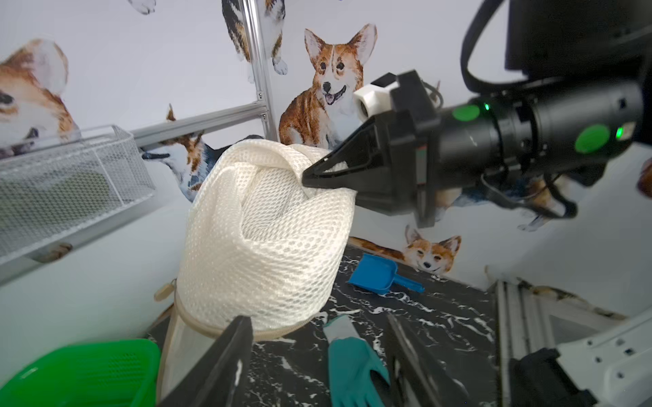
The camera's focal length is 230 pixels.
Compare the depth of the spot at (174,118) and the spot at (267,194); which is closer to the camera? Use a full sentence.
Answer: Between the spot at (267,194) and the spot at (174,118), the nearer to the camera turns out to be the spot at (267,194).
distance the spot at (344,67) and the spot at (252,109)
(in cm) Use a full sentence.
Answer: As the crow flies, the spot at (344,67) to the spot at (252,109) is 30.7 cm.
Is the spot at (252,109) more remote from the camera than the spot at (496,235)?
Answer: yes
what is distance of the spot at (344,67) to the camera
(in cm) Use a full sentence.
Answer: The spot at (344,67) has a depth from the camera of 60.6 cm.
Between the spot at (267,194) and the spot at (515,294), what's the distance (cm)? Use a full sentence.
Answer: A string stretched from the spot at (267,194) to the spot at (515,294) would measure 68.9 cm.
